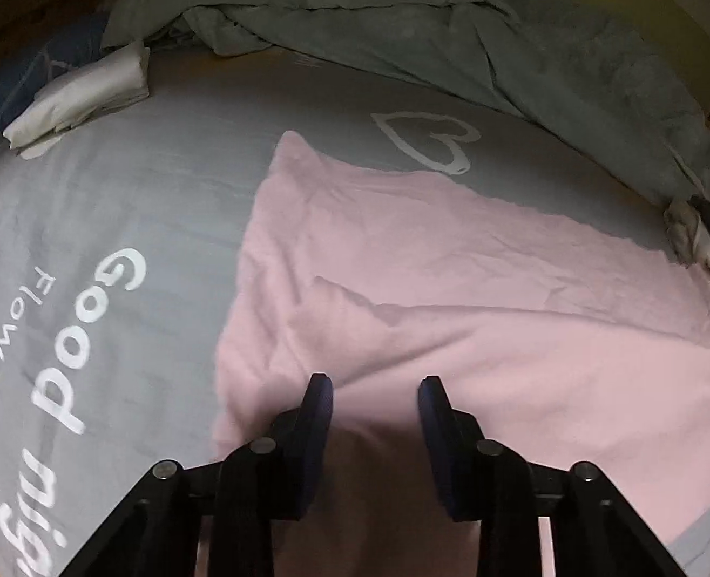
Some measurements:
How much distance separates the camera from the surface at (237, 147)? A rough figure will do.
Around 0.22 meters.
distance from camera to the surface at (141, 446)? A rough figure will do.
Around 0.10 meters.
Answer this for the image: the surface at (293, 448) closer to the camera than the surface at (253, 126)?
Yes.
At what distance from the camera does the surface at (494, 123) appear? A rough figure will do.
Around 0.36 meters.
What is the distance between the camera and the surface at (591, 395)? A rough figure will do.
Around 0.13 meters.
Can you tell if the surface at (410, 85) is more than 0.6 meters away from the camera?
No.
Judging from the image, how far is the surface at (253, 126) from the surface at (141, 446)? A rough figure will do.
Around 0.24 meters.
